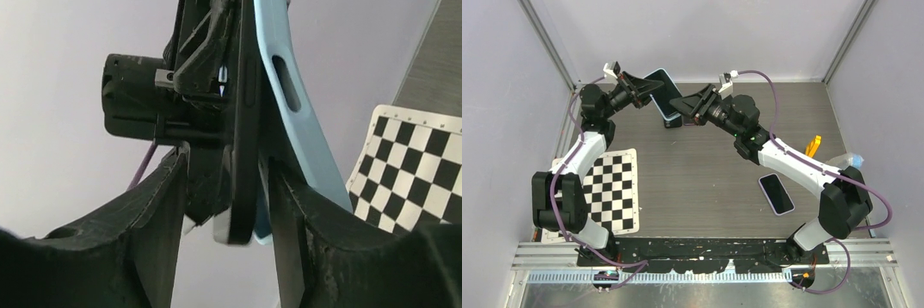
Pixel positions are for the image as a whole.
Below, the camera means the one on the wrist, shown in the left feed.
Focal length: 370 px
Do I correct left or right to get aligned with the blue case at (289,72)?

right

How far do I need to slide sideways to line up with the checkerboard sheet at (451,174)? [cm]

right by 28.6 cm

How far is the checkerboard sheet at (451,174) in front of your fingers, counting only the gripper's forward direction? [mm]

roughly 173 mm

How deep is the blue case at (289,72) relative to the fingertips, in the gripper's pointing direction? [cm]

roughly 1.0 cm

